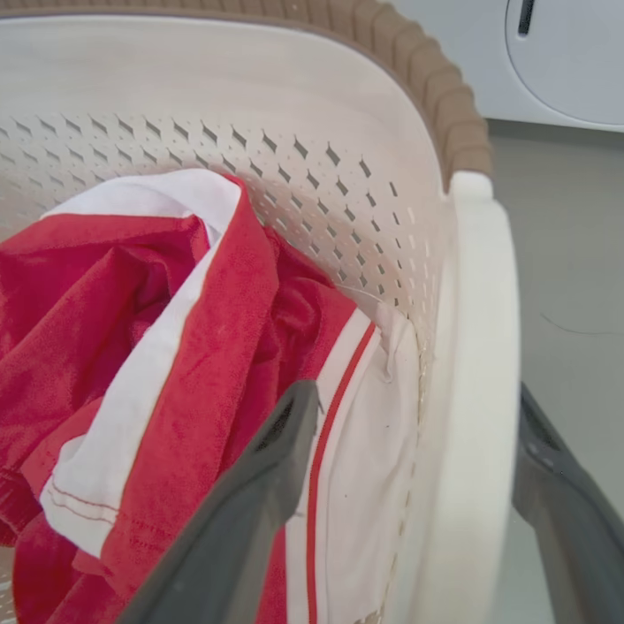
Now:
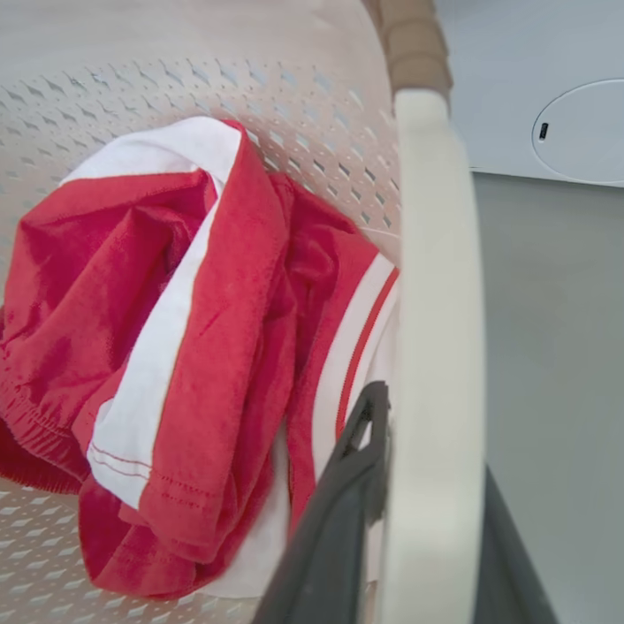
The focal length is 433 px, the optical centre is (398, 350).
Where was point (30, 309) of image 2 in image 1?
moved
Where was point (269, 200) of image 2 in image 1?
moved
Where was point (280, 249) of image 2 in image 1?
moved
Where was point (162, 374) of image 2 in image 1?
moved
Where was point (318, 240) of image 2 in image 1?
moved
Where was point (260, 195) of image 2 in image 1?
moved
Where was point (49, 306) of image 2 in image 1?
moved
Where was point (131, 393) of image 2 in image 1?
moved
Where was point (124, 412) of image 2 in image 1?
moved
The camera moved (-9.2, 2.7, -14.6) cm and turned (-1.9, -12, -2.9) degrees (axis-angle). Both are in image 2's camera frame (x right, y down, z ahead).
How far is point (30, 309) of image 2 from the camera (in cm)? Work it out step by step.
Same point in image 1: it moved, so can't triangulate
Depth: about 16.7 cm
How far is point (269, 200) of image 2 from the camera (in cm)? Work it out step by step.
Same point in image 1: it moved, so can't triangulate
Depth: about 16.8 cm
